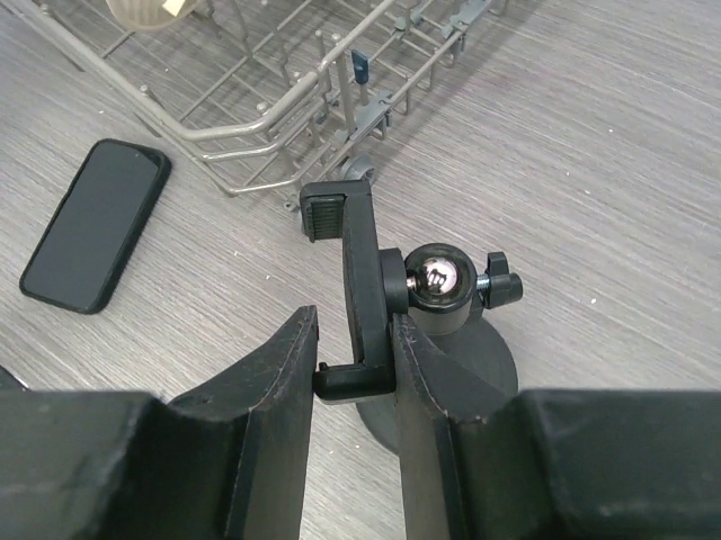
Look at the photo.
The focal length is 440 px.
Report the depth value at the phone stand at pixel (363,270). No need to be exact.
Somewhere near 14 cm.
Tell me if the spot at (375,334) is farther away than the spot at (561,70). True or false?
False.
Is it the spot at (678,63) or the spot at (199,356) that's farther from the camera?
The spot at (678,63) is further away.
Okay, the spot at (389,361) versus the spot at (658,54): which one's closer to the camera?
The closer one is the spot at (389,361).
